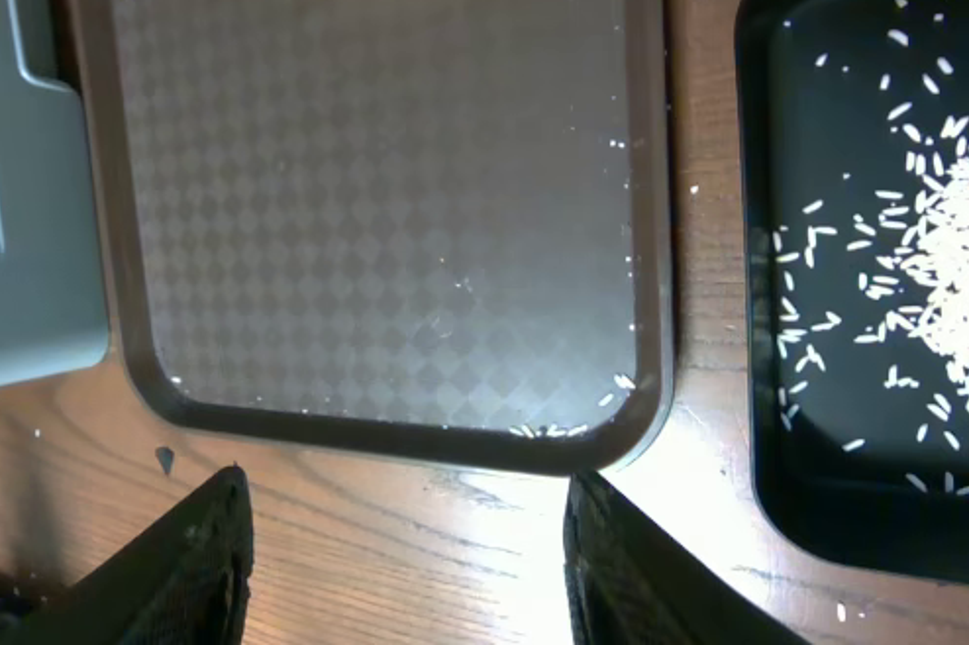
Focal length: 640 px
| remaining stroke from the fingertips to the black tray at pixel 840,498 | 99 mm |
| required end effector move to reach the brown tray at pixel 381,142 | left: 10 mm, up: 13 mm, forward: 215 mm |
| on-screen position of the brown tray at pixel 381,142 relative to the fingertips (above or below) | above |
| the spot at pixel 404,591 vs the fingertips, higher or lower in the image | lower |
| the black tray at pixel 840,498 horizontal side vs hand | right |
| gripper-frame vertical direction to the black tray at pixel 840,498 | down |
